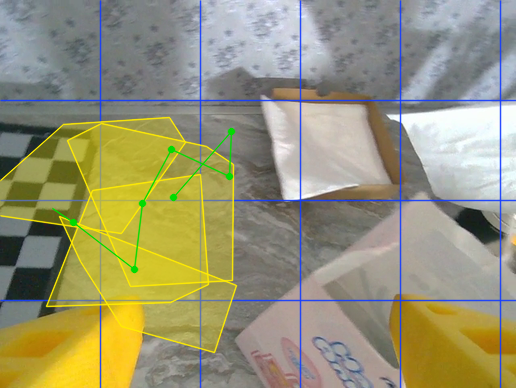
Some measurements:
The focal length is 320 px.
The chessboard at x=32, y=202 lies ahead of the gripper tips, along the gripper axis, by 30.1cm.
